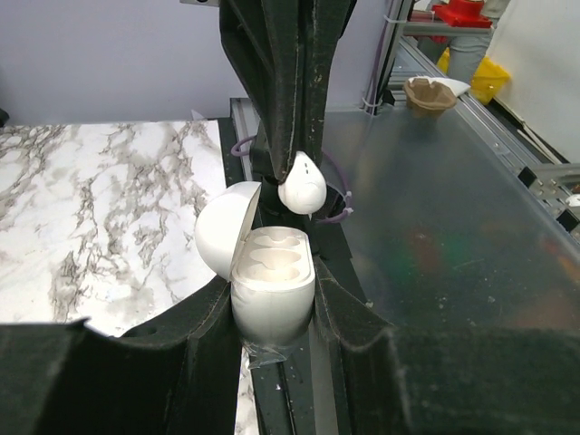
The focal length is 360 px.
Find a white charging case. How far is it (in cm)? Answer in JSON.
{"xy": [266, 263], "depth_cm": 10.5}
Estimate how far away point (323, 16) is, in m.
0.117
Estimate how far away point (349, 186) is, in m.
0.597
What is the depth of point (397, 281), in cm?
47.7
